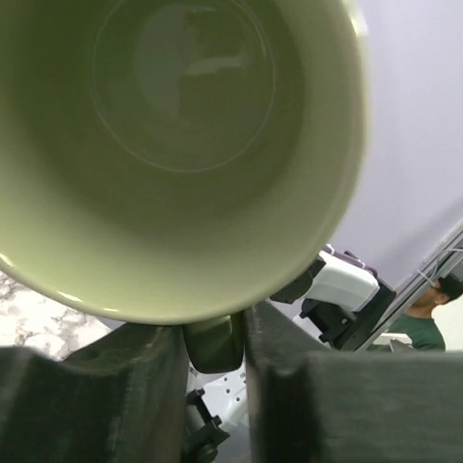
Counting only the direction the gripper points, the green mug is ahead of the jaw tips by 4.0 cm.
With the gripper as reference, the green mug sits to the left.
